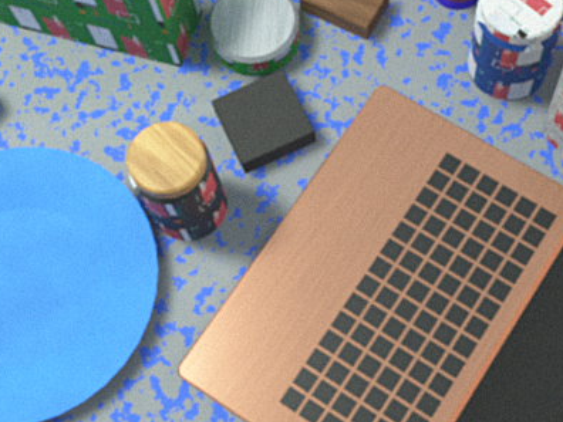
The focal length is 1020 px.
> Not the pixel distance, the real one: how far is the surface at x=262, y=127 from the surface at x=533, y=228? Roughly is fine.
~254 mm.
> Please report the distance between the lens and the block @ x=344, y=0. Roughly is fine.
~949 mm.
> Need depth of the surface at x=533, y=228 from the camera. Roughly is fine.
~871 mm.
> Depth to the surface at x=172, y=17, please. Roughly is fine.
~909 mm.
